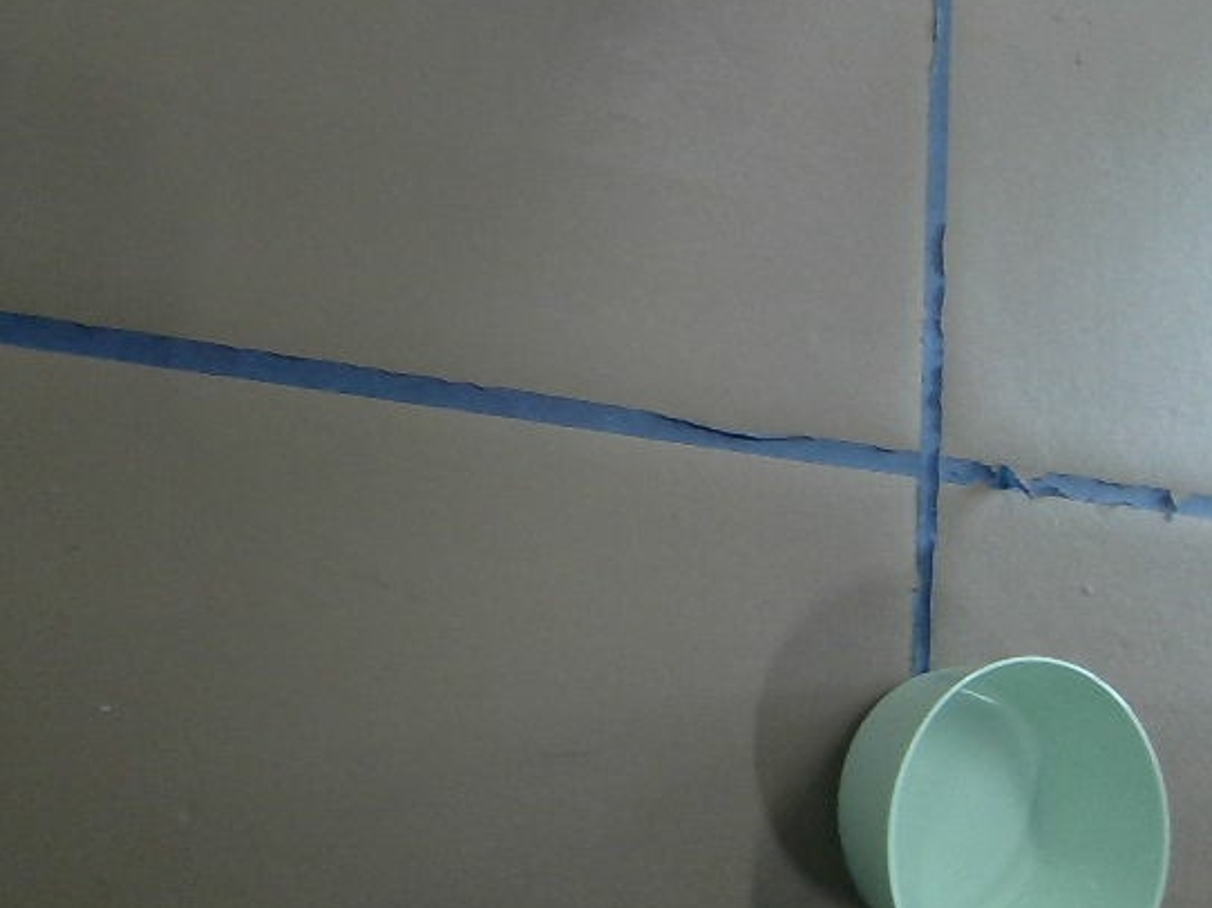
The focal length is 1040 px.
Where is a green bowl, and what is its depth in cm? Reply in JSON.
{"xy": [1000, 786], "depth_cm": 39.5}
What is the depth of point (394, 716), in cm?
33.2
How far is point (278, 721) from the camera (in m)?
0.321
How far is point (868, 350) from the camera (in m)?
0.404
